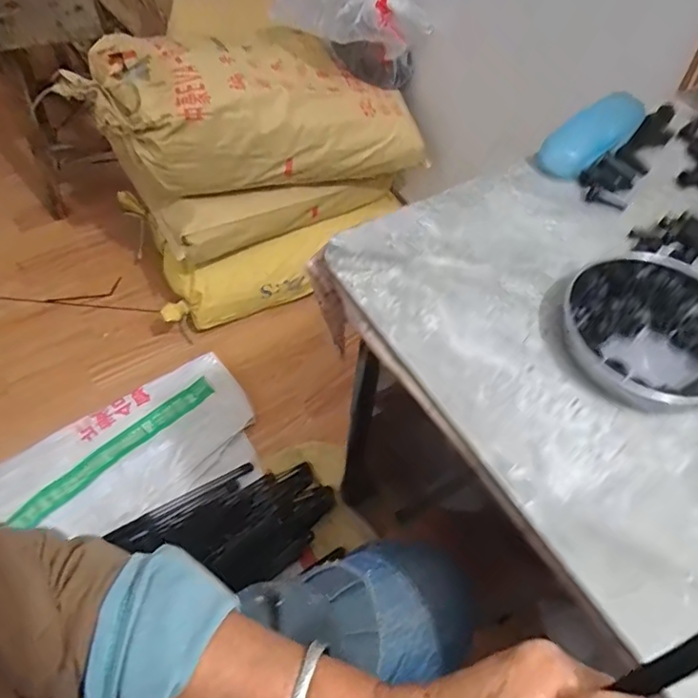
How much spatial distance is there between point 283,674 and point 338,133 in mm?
1101

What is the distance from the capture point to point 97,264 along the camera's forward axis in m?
1.54

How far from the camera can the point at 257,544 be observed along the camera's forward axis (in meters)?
1.03

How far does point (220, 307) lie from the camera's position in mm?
1298

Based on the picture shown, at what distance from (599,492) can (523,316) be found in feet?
0.49

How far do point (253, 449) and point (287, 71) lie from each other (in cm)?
81.2

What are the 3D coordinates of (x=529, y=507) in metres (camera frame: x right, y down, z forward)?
(0.121, 0.106, 0.363)

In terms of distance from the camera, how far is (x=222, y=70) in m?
1.06

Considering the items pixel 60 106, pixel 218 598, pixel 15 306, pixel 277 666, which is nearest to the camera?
pixel 277 666

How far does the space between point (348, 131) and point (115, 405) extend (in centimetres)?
79.7

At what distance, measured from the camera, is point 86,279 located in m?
1.55

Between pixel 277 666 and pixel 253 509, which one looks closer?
pixel 277 666

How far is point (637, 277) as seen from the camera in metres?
0.46

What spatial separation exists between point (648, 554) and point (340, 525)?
764mm

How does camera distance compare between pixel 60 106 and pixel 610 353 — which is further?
pixel 60 106

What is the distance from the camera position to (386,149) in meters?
1.23

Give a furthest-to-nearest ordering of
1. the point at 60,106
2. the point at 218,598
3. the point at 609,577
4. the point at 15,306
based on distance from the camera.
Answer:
the point at 60,106 > the point at 15,306 > the point at 609,577 > the point at 218,598

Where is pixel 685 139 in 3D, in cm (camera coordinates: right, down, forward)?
(37.3, -23.2, 60.2)

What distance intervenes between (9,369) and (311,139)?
0.91 m

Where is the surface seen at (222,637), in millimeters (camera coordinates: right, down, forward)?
(-62, 142, 267)

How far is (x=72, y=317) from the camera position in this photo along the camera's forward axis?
1.40 metres

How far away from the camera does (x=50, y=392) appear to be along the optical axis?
51.27 inches

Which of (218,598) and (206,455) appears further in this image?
(206,455)
